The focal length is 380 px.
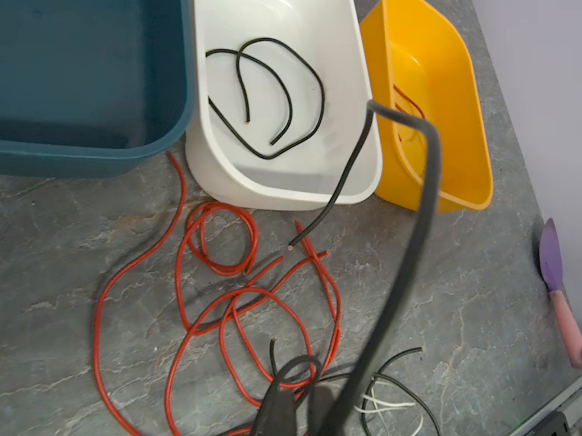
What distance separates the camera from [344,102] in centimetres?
35.7

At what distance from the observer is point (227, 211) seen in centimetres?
30.3

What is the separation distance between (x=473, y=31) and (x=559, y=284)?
1.427 ft

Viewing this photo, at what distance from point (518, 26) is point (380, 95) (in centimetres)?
53.7

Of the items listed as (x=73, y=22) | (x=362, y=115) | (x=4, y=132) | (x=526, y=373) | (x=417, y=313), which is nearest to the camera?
(x=4, y=132)

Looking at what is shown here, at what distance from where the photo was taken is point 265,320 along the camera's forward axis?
11.77 inches

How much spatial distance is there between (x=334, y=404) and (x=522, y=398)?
0.499m

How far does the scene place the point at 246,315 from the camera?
29.2cm

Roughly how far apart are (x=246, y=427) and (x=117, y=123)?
219 mm

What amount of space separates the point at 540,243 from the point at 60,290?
65.7 cm

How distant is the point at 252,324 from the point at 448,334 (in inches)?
9.51

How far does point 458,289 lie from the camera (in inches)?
17.77

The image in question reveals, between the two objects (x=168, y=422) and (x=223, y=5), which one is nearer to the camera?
(x=168, y=422)

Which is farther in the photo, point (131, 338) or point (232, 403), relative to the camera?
point (232, 403)

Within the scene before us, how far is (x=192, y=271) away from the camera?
10.86 inches

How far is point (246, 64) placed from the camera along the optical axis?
0.347 meters

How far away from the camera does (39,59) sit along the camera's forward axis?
0.247m

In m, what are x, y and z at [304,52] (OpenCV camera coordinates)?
(0.014, -0.164, 0.391)

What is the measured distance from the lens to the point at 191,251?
27.9cm

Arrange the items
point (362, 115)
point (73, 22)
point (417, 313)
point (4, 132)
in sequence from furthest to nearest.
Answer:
point (417, 313) > point (362, 115) > point (73, 22) > point (4, 132)

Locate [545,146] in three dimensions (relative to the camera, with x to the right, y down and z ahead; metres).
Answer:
(0.465, -0.123, 0.685)

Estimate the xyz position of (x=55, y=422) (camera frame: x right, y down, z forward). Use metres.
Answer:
(-0.129, 0.104, 0.213)

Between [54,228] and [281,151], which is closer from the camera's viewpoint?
[54,228]
